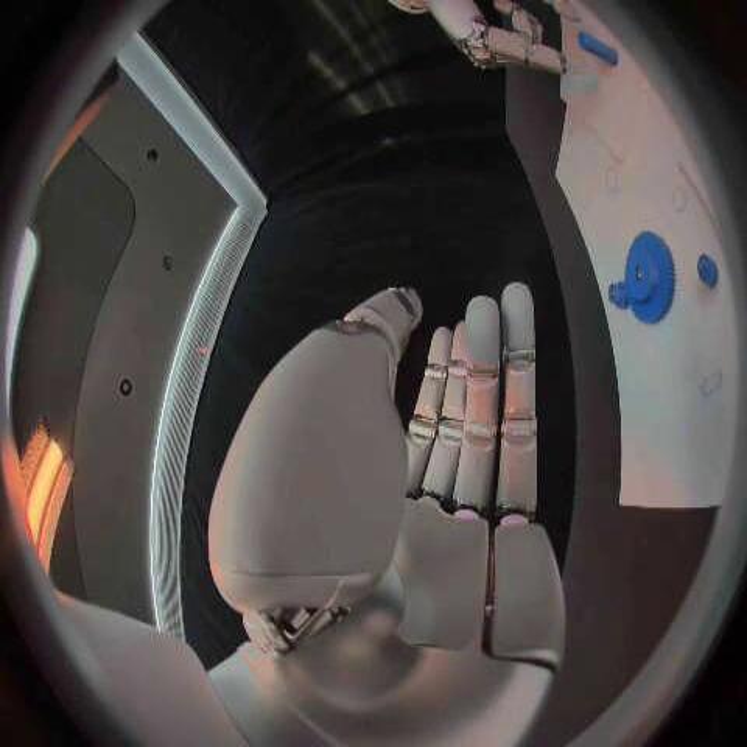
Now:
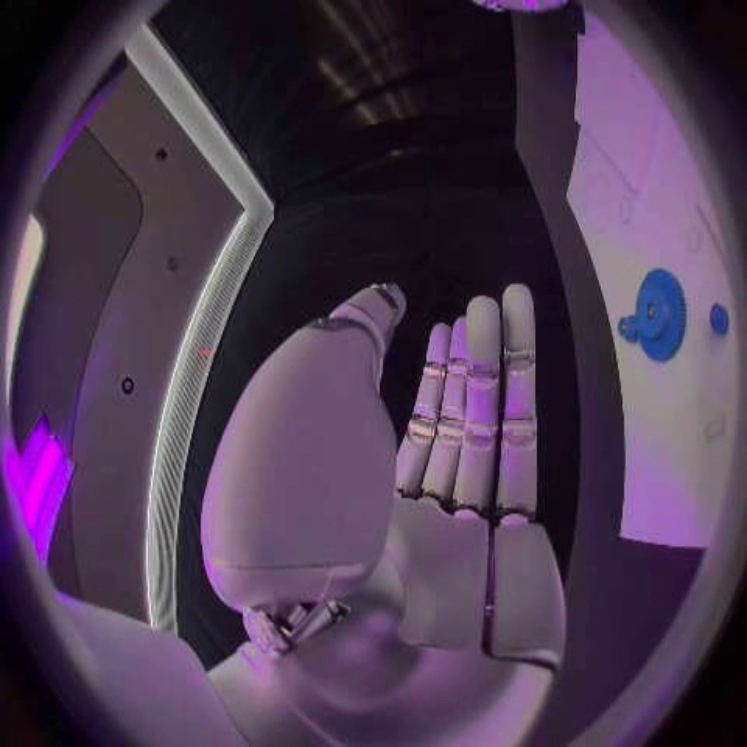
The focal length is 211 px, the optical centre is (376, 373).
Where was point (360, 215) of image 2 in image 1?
[353, 205]
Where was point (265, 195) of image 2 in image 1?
[257, 189]
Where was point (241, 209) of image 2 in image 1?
[234, 204]
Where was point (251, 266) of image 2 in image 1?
[245, 262]
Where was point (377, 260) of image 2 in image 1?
[371, 249]
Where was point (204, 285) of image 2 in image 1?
[199, 283]
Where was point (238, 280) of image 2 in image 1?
[233, 276]
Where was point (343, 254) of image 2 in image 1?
[337, 244]
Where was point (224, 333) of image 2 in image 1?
[221, 330]
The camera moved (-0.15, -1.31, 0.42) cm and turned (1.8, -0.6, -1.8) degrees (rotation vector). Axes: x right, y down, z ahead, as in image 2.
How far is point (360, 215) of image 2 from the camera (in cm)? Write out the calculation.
Same point in image 1: (353, 205)
Lens distortion: too large to triangulate
Depth ≈ 93.0 cm
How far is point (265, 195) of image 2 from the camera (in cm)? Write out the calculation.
Same point in image 1: (257, 189)
Lens distortion: too large to triangulate
Depth ≈ 134.0 cm
